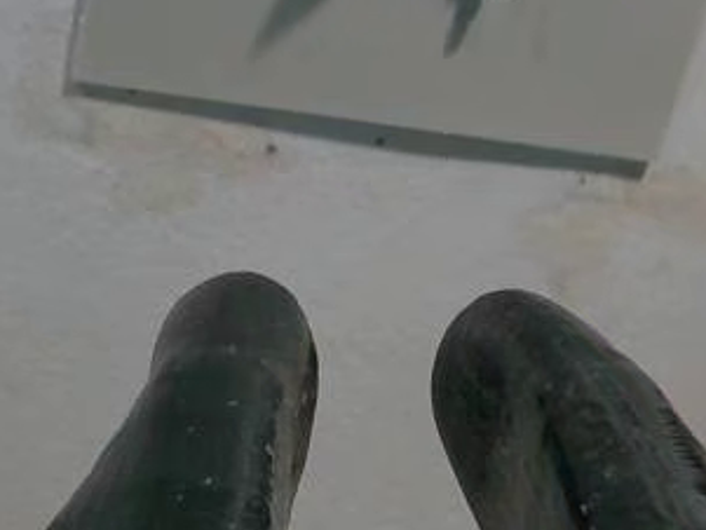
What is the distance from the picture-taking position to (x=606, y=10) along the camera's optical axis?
45.1cm

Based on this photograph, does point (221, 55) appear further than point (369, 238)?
No

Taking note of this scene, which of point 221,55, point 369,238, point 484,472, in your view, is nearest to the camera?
point 484,472

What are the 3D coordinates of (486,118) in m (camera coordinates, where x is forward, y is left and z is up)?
(0.454, -0.063, 0.070)

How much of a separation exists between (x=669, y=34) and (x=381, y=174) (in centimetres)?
15.9

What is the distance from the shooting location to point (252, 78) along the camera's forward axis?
1.344 feet

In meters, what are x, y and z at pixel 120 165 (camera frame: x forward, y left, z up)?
(0.412, 0.102, 0.044)

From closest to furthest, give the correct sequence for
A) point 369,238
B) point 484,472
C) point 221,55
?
point 484,472 → point 221,55 → point 369,238

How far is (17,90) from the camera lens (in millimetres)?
386

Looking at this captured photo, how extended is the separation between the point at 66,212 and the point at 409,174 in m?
0.160

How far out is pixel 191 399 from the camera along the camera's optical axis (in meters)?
0.072

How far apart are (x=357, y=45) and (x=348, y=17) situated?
13mm

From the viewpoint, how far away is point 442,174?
0.462 metres

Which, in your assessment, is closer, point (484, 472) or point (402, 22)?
point (484, 472)

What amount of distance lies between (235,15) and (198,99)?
0.130ft

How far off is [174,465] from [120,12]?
0.348 meters

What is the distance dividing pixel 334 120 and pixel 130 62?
95 millimetres

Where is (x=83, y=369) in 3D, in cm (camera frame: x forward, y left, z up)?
(44.7, 12.9, -5.0)

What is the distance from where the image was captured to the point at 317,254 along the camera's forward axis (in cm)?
46.0

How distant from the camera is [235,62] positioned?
40.5 cm

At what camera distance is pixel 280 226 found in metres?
0.447

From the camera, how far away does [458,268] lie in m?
0.489
